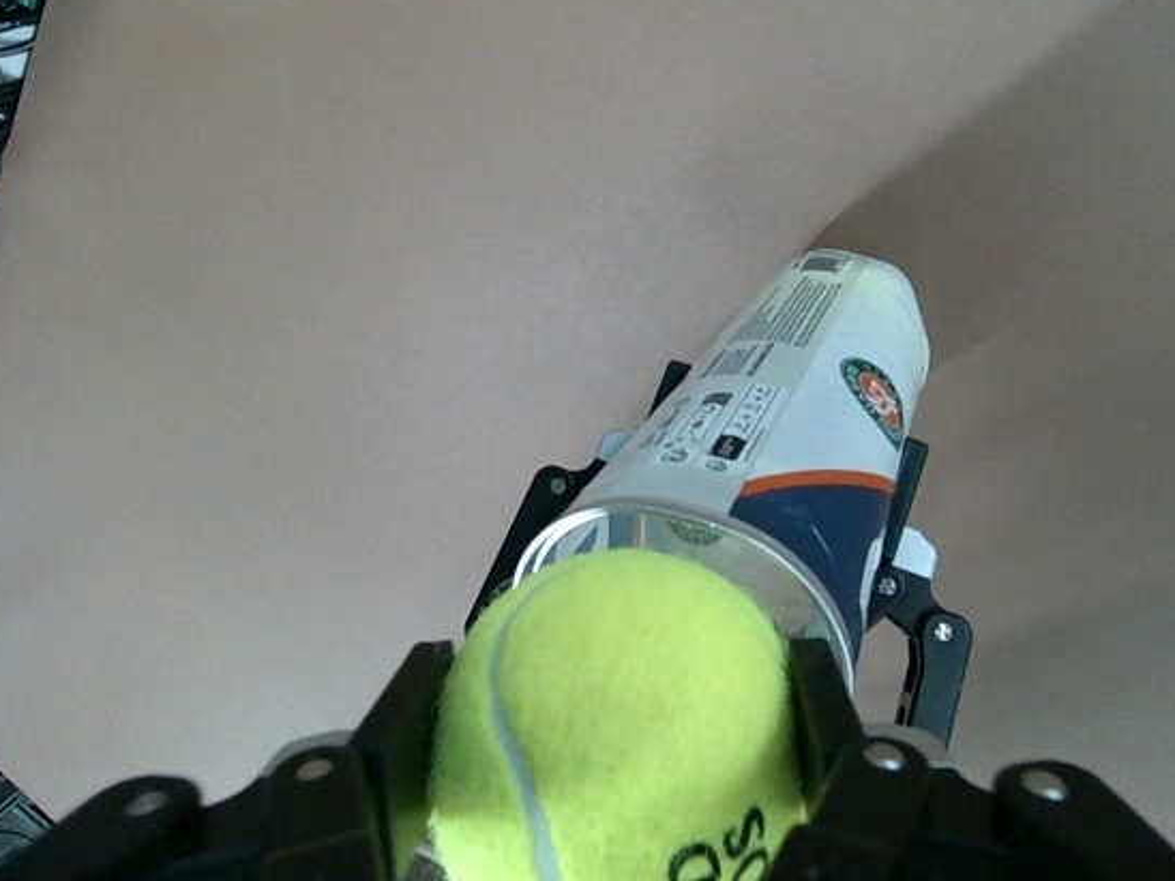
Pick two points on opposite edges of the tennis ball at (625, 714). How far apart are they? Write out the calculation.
True span ≈ 5.4 cm
Opposite edges: (440, 714), (790, 714)
Apparent span = 790 − 440 = 350 px
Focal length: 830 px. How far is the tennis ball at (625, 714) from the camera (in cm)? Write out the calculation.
Depth = focal length × true span ÷ apparent span = 830 × 5.4 ÷ 350 = 12.8 cm
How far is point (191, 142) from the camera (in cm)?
39.5
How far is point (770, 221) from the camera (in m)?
0.32
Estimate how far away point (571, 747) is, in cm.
11.8
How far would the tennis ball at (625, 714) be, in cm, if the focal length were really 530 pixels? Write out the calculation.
Depth = focal length × true span ÷ apparent span = 530 × 5.4 ÷ 350 = 8.2 cm
